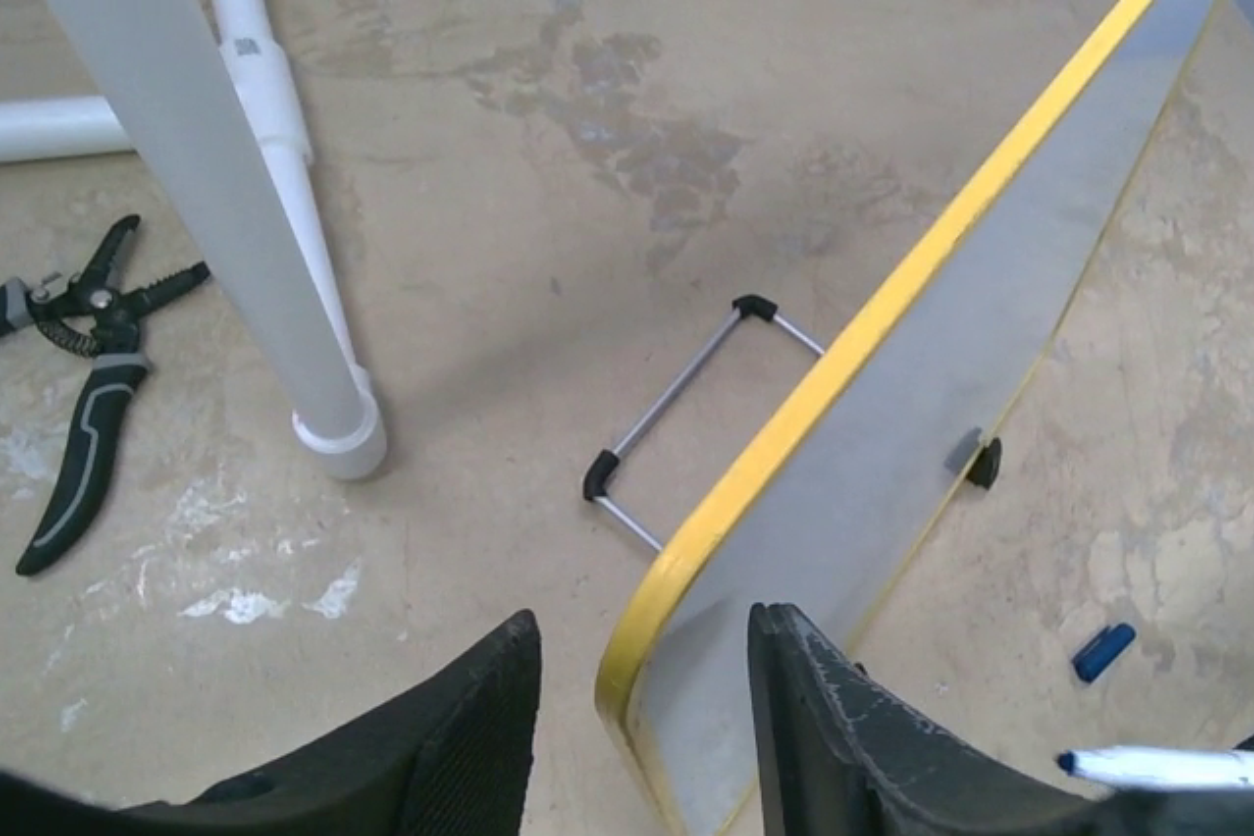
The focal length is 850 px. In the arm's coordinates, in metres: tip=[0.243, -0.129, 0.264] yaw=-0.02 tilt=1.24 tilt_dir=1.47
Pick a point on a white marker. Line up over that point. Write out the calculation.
White marker: at (1133, 764)
Going straight down, the gripper lands at: (658, 616)
Offset right in the image: about 0.085 m
Offset up in the image: about -0.025 m
Image right, in the arm's axes = (cos(yaw), sin(yaw)) = (cos(-0.02), sin(-0.02)) = (1.000, -0.020)
Image up, in the arm's axes = (-sin(yaw), cos(yaw)) = (0.020, 1.000)
Move = offset right * image right + offset up * image up = 0.085 * (1.000, -0.020) + (-0.025) * (0.020, 1.000) = (0.085, -0.027) m
Goal = tip + move = (0.243, -0.129) + (0.085, -0.027) = (0.328, -0.156) m
Length of the move = sqrt(0.085^2 + (-0.027)^2) = 0.089 m
Lined up before moving (within 0.02 m)? 0.089 >= 0.02, so no
